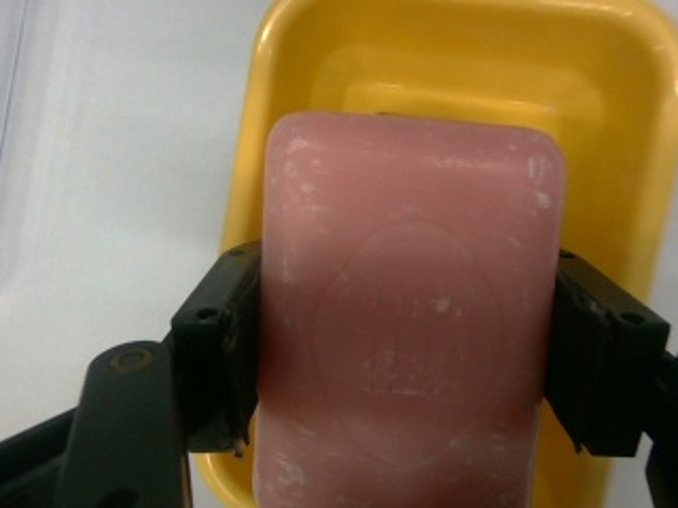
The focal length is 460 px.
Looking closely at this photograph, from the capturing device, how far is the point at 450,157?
68 millimetres

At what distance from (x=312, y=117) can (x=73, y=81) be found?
11.9 cm

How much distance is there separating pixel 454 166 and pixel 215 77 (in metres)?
0.10

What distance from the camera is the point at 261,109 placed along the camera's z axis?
105 mm

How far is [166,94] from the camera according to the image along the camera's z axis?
0.482ft

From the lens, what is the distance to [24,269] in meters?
0.16

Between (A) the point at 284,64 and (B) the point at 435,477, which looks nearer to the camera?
(B) the point at 435,477

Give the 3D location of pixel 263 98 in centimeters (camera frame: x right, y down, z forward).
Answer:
(-1.7, -3.6, 10.5)

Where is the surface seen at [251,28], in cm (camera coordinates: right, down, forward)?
(-2.7, -6.9, 14.1)

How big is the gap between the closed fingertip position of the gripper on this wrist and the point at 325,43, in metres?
0.06

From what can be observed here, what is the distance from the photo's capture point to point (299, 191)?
7.2 centimetres

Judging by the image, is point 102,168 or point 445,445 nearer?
point 445,445

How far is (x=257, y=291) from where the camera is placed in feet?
0.26

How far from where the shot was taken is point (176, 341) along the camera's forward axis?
0.07m

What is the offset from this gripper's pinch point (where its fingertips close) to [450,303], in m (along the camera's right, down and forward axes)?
(0.006, 0.001, -0.041)

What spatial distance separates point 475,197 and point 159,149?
0.375ft

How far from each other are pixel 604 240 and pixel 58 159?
0.16 meters

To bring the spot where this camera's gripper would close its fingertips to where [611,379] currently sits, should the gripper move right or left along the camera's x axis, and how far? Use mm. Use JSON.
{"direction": "right", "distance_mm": 29}

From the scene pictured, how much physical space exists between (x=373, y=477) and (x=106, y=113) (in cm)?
13.8

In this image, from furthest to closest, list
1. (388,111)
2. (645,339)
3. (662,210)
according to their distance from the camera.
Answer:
(388,111) → (662,210) → (645,339)

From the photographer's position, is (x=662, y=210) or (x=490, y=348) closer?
(x=490, y=348)

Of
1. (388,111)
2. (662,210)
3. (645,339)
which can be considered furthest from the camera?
(388,111)

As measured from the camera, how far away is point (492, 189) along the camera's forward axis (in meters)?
0.07

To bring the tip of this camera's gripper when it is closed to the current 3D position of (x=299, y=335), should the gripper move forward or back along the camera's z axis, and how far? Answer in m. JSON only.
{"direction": "back", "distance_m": 0.036}

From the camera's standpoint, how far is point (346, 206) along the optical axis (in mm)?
71

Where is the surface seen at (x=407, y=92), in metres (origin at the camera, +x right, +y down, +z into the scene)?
(0.019, -0.044, 0.124)

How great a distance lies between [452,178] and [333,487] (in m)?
0.05
